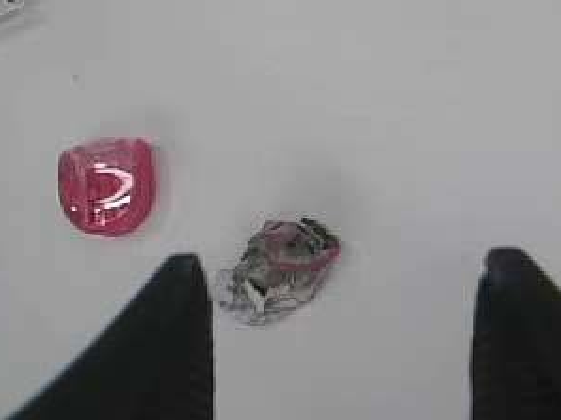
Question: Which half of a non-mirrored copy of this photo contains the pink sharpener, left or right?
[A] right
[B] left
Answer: [B] left

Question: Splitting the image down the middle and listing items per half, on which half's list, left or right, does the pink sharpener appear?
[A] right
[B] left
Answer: [B] left

